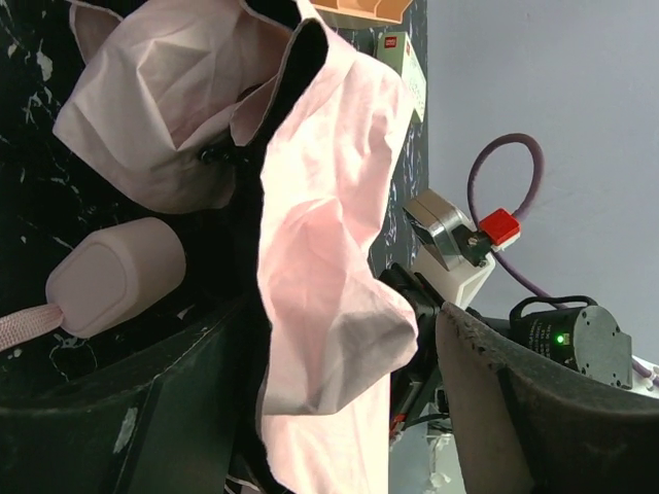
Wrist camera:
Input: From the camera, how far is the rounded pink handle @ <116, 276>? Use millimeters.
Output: 143
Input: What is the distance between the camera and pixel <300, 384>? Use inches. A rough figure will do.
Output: 5
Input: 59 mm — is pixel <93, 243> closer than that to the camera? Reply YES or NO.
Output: NO
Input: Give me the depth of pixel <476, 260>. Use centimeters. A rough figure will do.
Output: 27
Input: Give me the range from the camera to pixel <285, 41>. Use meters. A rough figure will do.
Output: 0.15
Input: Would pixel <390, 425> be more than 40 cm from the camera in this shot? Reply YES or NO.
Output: NO
